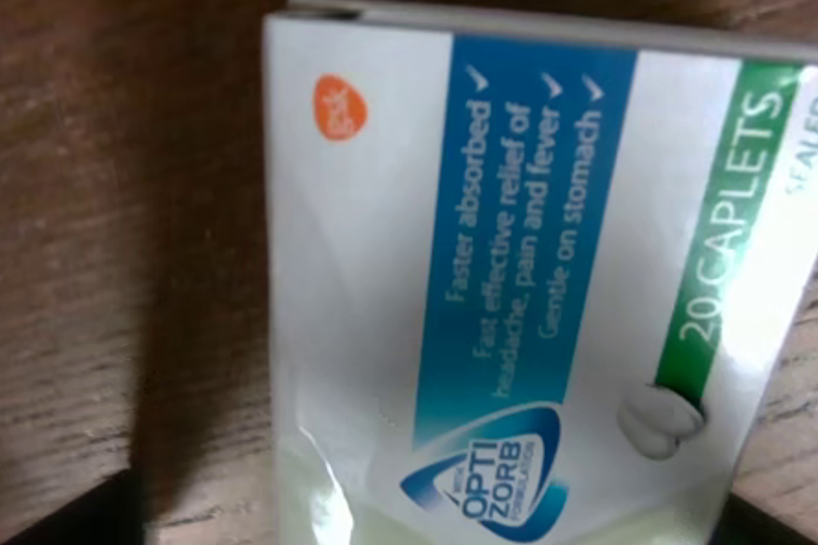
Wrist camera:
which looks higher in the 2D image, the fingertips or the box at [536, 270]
In the 2D image, the box at [536, 270] appears higher than the fingertips.
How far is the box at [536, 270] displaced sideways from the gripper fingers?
1.2 cm right or so.
